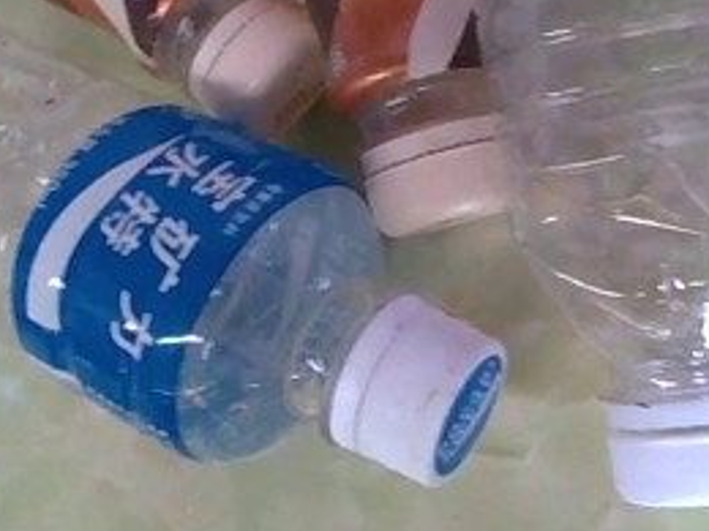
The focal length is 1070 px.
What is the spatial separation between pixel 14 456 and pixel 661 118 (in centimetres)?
19.0

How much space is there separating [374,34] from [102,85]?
0.064 metres

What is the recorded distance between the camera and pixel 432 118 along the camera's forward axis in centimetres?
21.0

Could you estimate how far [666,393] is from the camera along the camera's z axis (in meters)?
0.188

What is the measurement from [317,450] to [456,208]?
71 millimetres

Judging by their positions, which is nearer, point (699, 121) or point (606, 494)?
point (699, 121)

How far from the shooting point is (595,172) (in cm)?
18.3

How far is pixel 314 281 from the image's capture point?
0.673ft

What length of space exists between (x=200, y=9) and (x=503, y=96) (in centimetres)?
7.8

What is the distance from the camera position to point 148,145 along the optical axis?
8.31 inches

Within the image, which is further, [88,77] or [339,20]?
[88,77]

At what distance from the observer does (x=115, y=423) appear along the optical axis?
0.899 feet

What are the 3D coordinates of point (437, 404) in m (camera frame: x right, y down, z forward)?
(0.015, 0.024, 0.189)

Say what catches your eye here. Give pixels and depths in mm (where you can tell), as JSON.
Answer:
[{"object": "ribbed clear bottle", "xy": [634, 91]}, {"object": "blue-labelled bottle", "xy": [211, 281], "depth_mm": 192}]

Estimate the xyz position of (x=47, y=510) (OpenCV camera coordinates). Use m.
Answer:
(-0.076, 0.060, 0.280)

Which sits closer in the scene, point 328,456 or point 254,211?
point 254,211

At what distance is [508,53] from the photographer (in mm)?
192

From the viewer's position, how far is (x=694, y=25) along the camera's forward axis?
0.604ft
